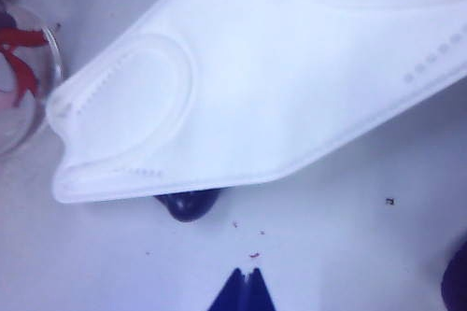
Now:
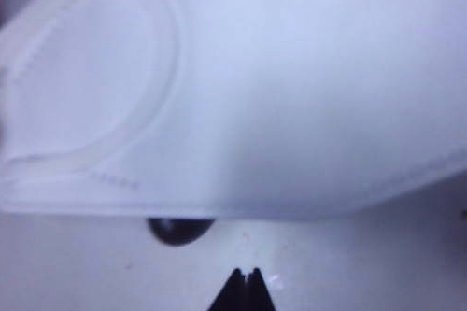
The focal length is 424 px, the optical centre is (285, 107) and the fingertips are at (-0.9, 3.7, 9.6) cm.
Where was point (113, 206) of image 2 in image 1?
[145, 189]
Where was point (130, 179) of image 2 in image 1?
[157, 169]
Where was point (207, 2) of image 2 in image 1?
[212, 54]
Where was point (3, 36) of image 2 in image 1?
[71, 82]
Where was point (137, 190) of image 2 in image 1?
[162, 175]
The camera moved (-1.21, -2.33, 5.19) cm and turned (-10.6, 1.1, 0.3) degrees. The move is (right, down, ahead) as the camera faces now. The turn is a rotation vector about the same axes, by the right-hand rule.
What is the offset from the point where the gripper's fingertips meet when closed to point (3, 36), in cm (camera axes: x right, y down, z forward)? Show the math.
In image 1: (71, 82)
Lens distortion: small
Corrected for the turn = (71, 82) rotated by (10.6, -1.1, -0.3) degrees = (54, 2)
Parallax in x = 54 - 3 = 51 px
Pixels from centre = 54 - 285 = -231 px
Depth = (focal length * move right - pixels from centre * move ahead) / parallax = (424 * (-1.21) - (-231) * 5.19) / 51 = (-513.04 - (-1198.89)) / 51 = 685.85 / 51 = 13.4 cm
Right of the camera = (x - centre x) * depth / focal length = (3 - 285) * 13.4 / 424 = -8.9 cm
Down from the camera = (y - centre y) * depth / focal length = (36 - 107) * 13.4 / 424 = -2.2 cm
From the fingertips = (right, down, depth) - fingertips = (-8.9, -2.2, 13.4) - (-0.9, 3.7, 9.6) = (-8.0, -5.9, 3.8) cm
If I closed now, would that point be between the fingertips? no
